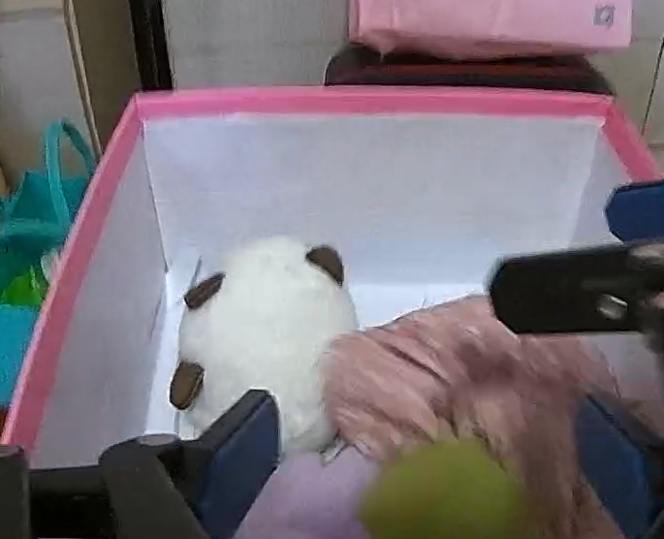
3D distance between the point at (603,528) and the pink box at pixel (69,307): 16.8cm.
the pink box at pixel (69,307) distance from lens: 20.8cm.
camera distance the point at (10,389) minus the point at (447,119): 55.8cm.
